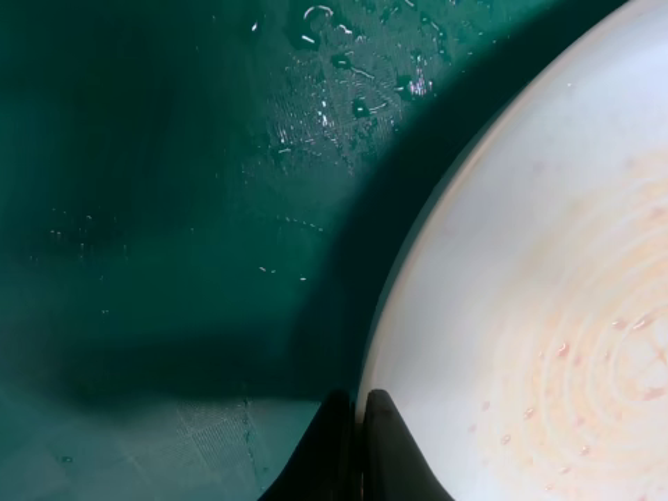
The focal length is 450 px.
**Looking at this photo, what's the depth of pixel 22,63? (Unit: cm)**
About 7.0 centimeters.

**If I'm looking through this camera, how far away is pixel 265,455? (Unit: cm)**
About 9.8 centimeters.

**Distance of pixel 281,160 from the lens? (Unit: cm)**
About 8.3 centimeters.

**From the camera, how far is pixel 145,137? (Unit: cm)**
About 7.7 centimeters.

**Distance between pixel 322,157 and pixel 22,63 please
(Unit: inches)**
About 1.9 inches.

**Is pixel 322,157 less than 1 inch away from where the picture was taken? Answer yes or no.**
No.

